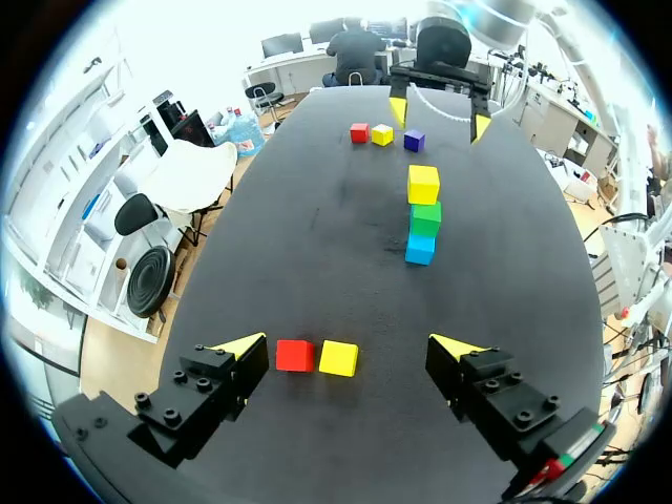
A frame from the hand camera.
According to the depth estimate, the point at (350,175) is 0.350 m from the camera.
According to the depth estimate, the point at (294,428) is 0.178 m from the camera.
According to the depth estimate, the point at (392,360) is 0.208 m from the camera.
